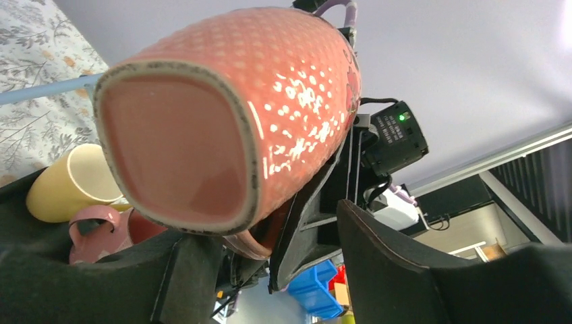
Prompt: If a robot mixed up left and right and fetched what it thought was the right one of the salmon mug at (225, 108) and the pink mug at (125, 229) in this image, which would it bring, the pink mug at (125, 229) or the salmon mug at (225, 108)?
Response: the pink mug

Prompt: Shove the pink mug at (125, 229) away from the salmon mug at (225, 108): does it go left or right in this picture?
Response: left

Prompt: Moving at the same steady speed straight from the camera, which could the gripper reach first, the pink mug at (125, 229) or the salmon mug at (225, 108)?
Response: the salmon mug

